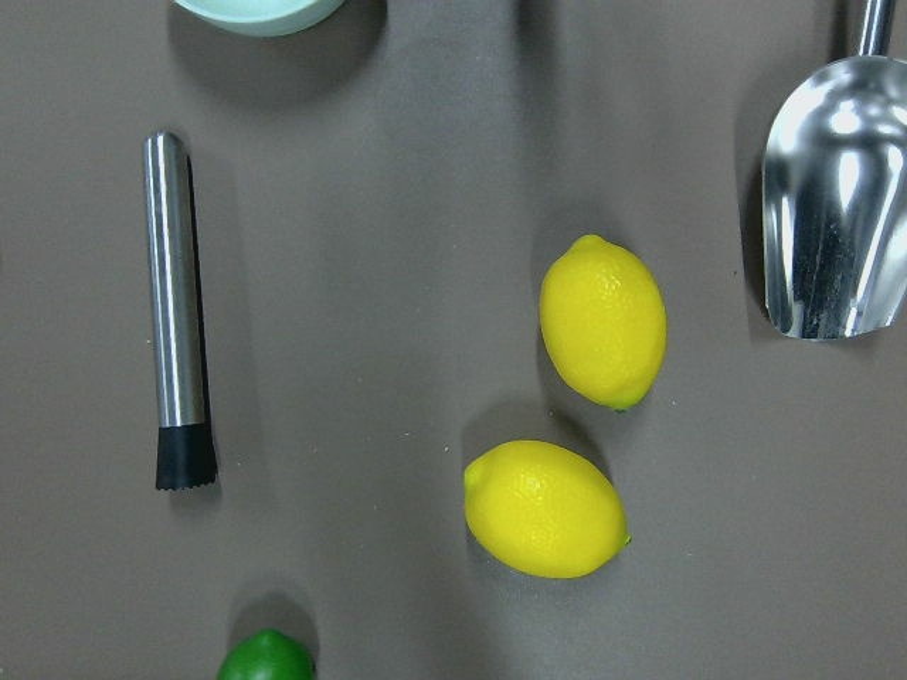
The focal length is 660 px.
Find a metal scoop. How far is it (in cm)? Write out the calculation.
Position in the image: (836, 149)
Endpoints: (834, 63), (834, 337)
Size in pixels = 337 - 63 = 274 px
Physical size ~ 14.6 cm
Depth = focal length * physical size / size in pixels = 660 * 14.6 / 274 = 35.2 cm
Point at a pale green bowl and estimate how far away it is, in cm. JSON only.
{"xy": [291, 21], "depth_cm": 35.3}
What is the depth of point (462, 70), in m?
0.39
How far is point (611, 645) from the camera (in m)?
0.37
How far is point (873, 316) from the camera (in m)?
0.36
